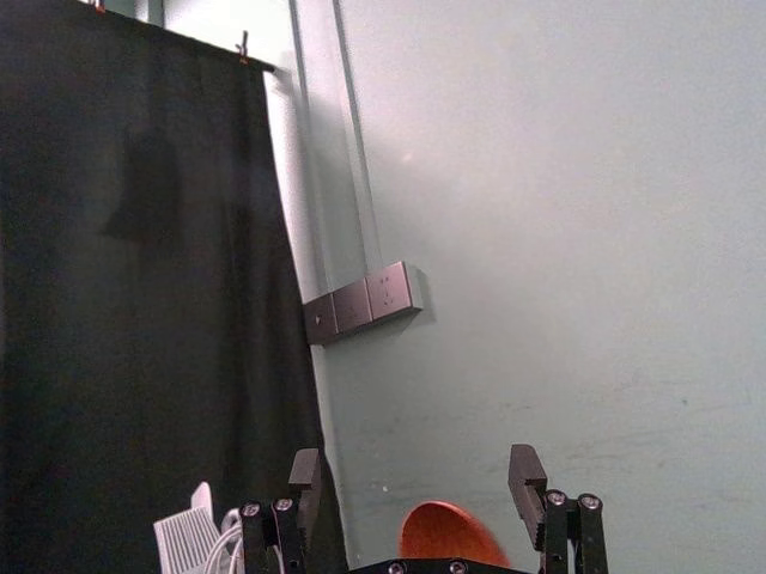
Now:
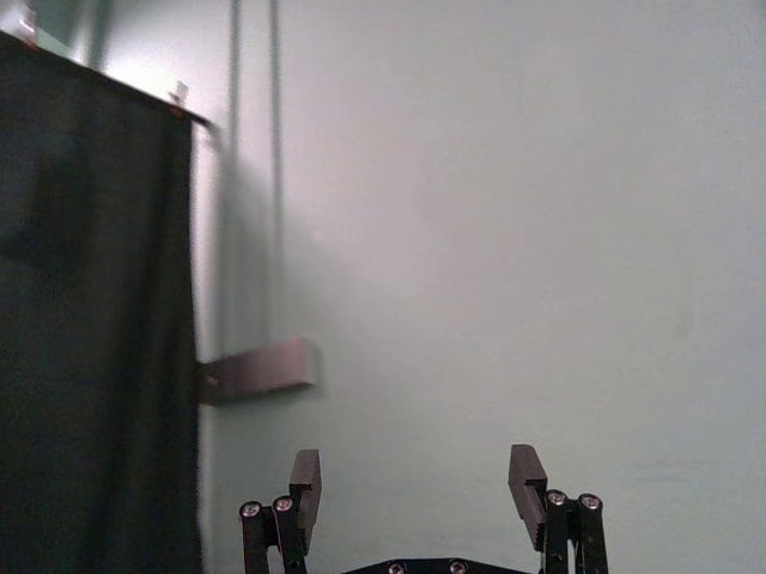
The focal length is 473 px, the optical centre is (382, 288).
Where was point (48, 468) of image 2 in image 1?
[182, 411]
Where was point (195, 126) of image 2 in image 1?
[265, 74]
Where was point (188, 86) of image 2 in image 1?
[251, 34]
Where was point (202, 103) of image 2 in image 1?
[266, 51]
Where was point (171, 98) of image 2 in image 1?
[238, 49]
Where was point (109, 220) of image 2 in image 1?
[198, 176]
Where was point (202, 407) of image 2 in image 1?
[313, 347]
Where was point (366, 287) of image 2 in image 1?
[466, 200]
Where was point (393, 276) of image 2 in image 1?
[494, 183]
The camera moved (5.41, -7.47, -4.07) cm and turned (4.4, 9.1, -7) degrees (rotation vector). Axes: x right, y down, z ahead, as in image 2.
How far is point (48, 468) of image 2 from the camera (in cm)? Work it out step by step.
In image 1: (182, 411)
Lens distortion: small
Without the rotation = (182, 411) rotated by (-4.4, -9.1, 7) degrees = (62, 430)
Shift in y = 430 - 468 = -38 px
Pixels from centre = 430 - 288 = 142 px
Depth = (focal length * move down - pixels from centre * move ahead) / shift = (473 * (-7.47) - 142 * (-4.07)) / (-38) = (-3533.31 - (-577.94)) / (-38) = -2955.37 / (-38) = 77.8 cm
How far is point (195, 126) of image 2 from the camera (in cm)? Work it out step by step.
In image 1: (265, 74)
Lens distortion: small
Without the rotation = (265, 74) rotated by (-4.4, -9.1, 7) degrees = (213, 90)
Shift in y = 90 - 126 = -36 px
Pixels from centre = 90 - 288 = -198 px
Depth = (focal length * move down - pixels from centre * move ahead) / shift = (473 * (-7.47) - (-198) * (-4.07)) / (-36) = (-3533.31 - 805.86) / (-36) = -4339.17 / (-36) = 120.5 cm
